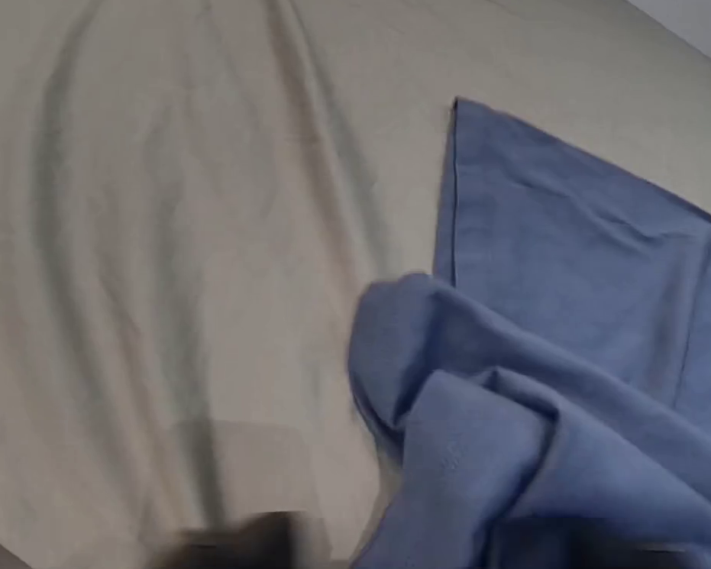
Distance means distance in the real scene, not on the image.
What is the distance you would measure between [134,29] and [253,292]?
0.26 metres

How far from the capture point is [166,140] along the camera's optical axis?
0.20 metres

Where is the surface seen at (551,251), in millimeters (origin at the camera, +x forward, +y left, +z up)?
(205, -99, 18)

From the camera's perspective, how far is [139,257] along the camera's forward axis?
16.4 centimetres

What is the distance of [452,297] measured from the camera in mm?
163

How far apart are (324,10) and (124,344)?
31.7cm

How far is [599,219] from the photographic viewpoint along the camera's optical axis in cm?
23.1

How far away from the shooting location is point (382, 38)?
0.31 m

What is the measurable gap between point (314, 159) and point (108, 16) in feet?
0.82

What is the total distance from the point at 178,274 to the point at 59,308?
50 millimetres

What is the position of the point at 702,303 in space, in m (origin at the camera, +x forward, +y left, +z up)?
(0.189, -0.191, -0.007)

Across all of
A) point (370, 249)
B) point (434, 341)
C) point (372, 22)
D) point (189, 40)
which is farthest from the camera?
point (372, 22)

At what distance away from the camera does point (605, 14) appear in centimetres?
66.4

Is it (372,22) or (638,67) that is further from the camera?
(638,67)

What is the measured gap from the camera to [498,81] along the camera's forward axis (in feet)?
1.03

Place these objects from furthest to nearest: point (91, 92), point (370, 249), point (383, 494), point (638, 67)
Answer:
point (638, 67)
point (91, 92)
point (370, 249)
point (383, 494)

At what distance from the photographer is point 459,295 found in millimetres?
164

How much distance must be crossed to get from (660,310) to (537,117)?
177mm

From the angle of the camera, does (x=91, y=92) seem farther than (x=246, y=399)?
Yes

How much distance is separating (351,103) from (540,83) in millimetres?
196

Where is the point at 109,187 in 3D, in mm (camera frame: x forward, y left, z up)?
(182, 115, 46)

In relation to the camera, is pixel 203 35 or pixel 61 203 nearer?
pixel 61 203

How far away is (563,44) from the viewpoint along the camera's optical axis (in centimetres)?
43.1
